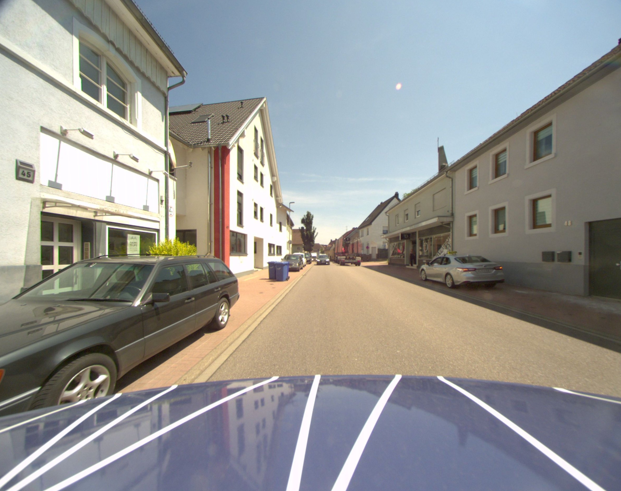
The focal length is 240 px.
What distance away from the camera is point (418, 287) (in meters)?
11.5

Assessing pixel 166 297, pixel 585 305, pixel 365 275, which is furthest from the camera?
pixel 365 275

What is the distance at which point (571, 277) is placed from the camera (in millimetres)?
7676

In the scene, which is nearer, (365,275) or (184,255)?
(184,255)

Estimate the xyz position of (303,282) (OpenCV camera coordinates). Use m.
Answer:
(-0.39, 2.13, 13.49)

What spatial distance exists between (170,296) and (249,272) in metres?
13.6

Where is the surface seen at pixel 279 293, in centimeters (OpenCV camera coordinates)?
(-124, 199, 980)

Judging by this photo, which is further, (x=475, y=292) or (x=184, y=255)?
(x=475, y=292)

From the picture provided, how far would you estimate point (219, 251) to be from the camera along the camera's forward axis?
13.1 metres

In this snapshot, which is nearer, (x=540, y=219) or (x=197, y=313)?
(x=197, y=313)

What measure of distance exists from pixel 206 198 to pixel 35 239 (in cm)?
901

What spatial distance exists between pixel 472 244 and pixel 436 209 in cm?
520

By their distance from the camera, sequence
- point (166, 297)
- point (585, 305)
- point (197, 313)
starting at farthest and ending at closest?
point (585, 305) → point (197, 313) → point (166, 297)

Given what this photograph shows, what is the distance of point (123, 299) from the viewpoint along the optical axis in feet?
12.4

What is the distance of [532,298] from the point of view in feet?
26.2

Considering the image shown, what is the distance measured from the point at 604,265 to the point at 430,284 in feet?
19.8

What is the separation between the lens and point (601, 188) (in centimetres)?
695

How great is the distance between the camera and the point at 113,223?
247 inches

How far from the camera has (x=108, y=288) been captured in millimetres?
3809

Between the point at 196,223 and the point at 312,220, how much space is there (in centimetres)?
3439

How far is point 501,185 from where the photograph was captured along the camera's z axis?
11009mm

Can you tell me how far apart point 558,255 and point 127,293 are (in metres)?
12.4

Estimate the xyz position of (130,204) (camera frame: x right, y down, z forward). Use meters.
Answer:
(-4.94, -1.10, 6.79)
